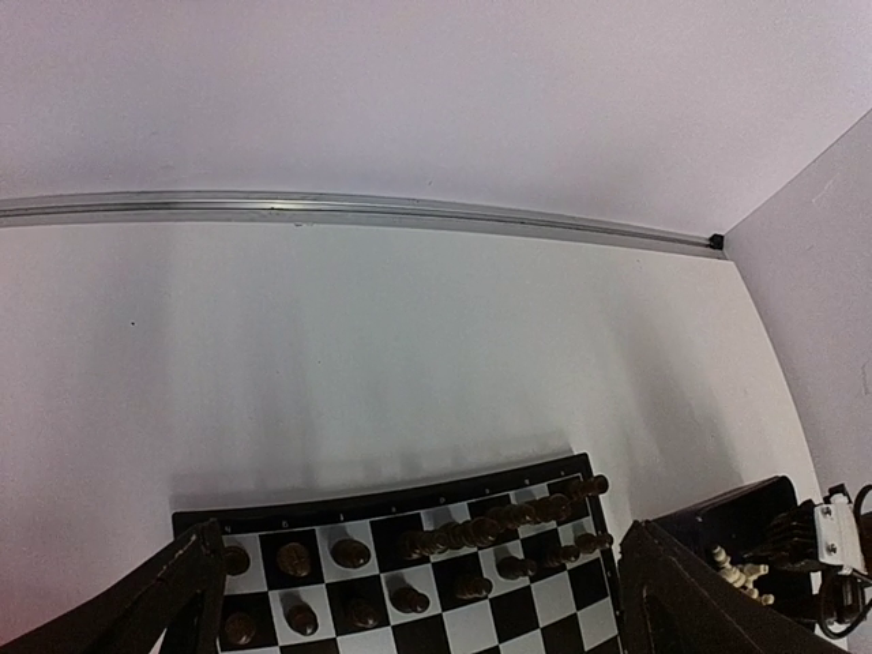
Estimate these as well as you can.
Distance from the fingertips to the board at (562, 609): 23.4 centimeters.
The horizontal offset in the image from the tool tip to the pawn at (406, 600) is 0.9 centimeters to the left.
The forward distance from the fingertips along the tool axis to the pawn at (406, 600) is 7.1 centimeters.
